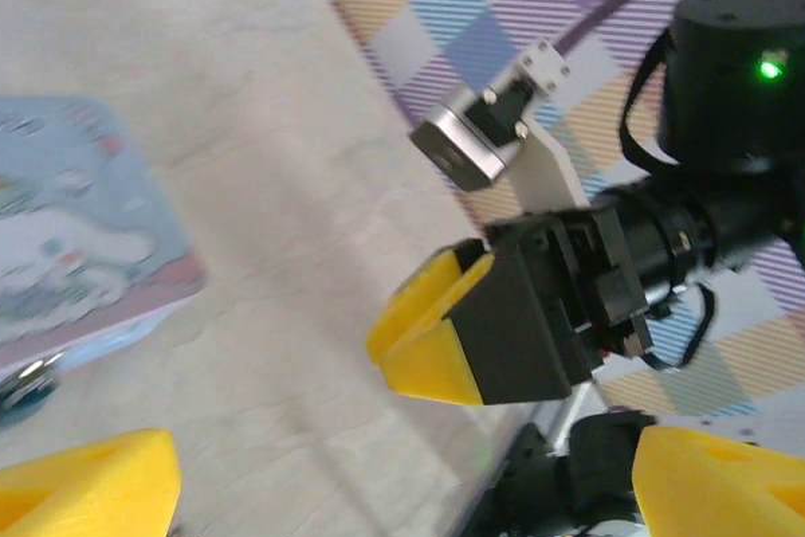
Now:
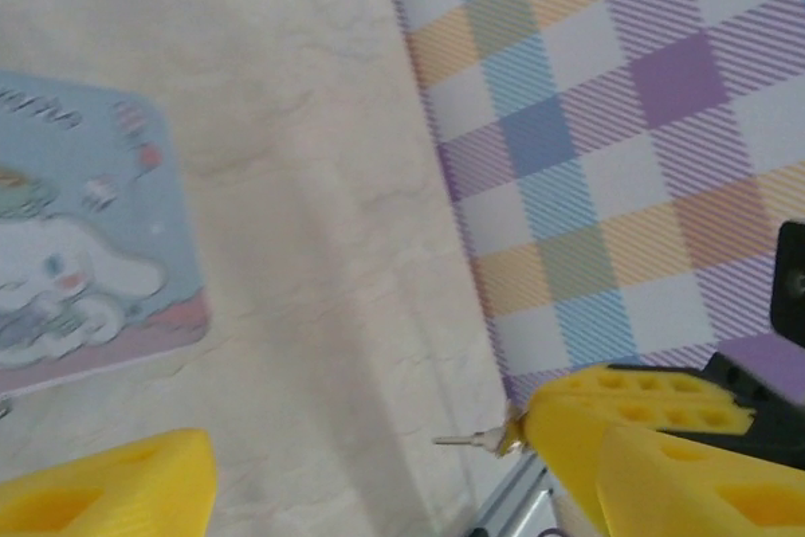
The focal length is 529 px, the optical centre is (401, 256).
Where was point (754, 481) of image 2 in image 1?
on the gripper
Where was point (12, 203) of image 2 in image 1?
[1, 203]
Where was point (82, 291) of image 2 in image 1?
[83, 265]
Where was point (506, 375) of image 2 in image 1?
hidden
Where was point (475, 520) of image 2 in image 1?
[523, 417]
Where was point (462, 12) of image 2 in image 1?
out of view
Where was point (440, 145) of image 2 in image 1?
[396, 93]
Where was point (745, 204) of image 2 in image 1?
hidden
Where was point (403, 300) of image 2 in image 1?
[395, 237]
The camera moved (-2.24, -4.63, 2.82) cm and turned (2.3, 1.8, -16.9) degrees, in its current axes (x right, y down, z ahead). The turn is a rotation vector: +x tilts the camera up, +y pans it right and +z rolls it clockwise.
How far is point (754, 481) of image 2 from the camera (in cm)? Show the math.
Match in image 1: it moves with the camera, so can't triangulate
Depth by eye ≈ 7.0 cm
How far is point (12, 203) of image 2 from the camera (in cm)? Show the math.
Match in image 1: (1, 203)
Lens distortion: small
Corrected for the turn = (1, 203) rotated by (-2.3, -1.8, 16.9) degrees = (8, 105)
Parallax in y = 105 − 203 = -98 px
Pixels from centre = 105 − 256 = -151 px
Depth = (focal length × move down − pixels from centre × move ahead) / parallax = (529 × (-4.63) − (-151) × 2.82) / (-98) = (-2449.27 − (-425.82)) / (-98) = -2023.45 / (-98) = 20.6 cm
